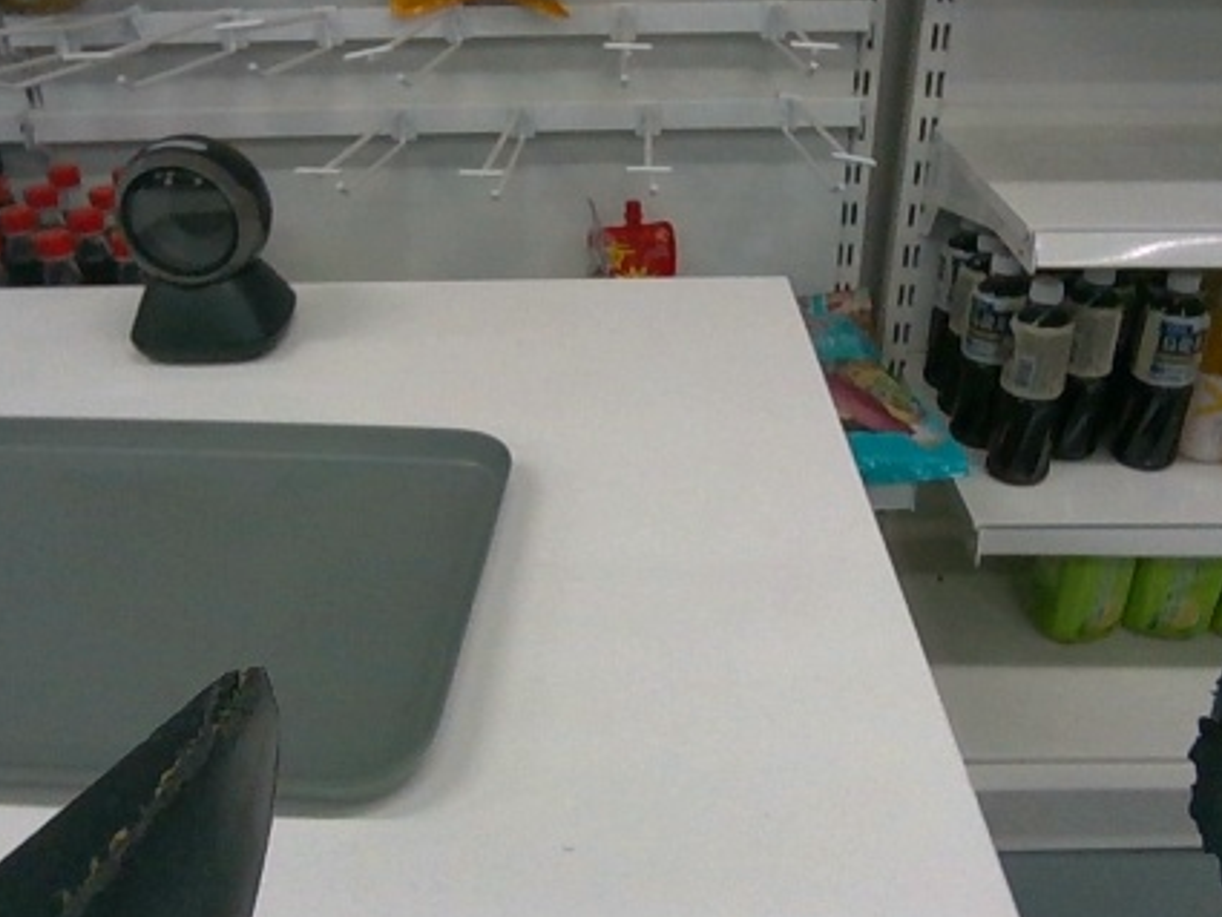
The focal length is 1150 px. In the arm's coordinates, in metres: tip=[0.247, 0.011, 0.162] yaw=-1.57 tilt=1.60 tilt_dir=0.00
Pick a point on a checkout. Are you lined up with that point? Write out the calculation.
Checkout: at (688, 679)
Spot straight below the gripper: below the picture
Gap right in the picture ≈ 0.017 m
Gap up in the picture ≈ 0.288 m
Picture right, in the arm's axes = (cos(yaw), sin(yaw)) = (cos(-1.57), sin(-1.57)) = (0.001, -1.000)
Picture up, in the arm's axes = (-sin(yaw), cos(yaw)) = (1.000, 0.001)
Move = gap right · picture right + gap up · picture up = 0.017 · (0.001, -1.000) + 0.288 · (1.000, 0.001) = (0.288, -0.017) m
New position = tip + move = (0.247, 0.011) + (0.288, -0.017) = (0.535, -0.006) m
Length of the move = √(0.288² + (-0.017)²) = 0.289 m
Lined up (within 0.02 m)? 0.289 ≥ 0.02, so no
